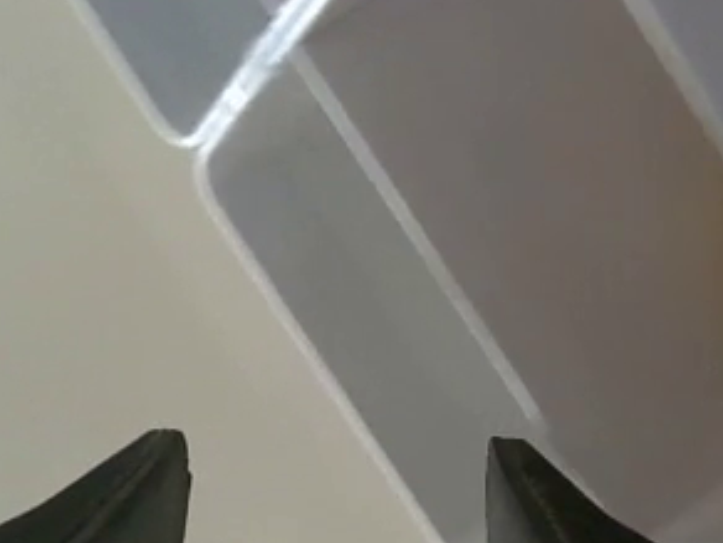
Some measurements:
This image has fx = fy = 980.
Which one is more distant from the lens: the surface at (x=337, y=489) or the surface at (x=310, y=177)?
Looks like the surface at (x=337, y=489).
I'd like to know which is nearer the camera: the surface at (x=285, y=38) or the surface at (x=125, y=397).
The surface at (x=285, y=38) is closer to the camera.
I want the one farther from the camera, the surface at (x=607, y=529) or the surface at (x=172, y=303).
The surface at (x=172, y=303) is deeper.
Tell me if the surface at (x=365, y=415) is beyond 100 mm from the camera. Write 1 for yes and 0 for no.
1
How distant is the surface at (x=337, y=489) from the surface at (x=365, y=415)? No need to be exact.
Looks like 247 mm.
